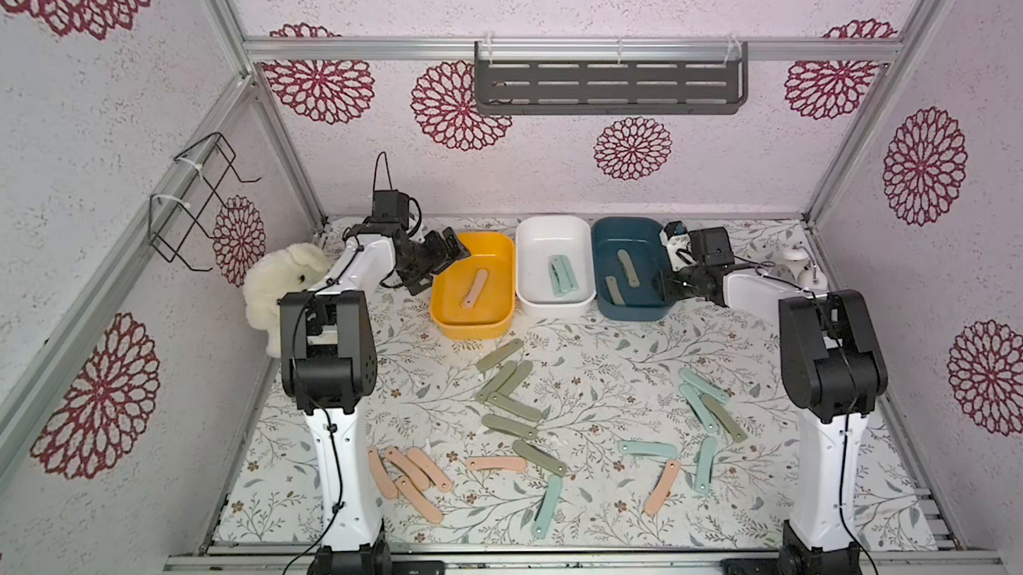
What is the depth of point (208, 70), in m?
0.88
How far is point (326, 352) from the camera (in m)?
0.61
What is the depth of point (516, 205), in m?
1.26
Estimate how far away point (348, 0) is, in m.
0.90
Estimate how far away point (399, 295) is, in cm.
110.0
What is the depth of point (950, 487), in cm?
87.4
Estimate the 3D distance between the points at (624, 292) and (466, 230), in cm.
39.7
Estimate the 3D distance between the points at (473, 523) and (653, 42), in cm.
86.6
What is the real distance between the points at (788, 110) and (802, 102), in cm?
3.0
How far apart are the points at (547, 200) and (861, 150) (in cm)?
68.1
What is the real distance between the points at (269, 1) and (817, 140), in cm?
109.6
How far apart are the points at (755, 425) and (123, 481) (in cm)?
96.2
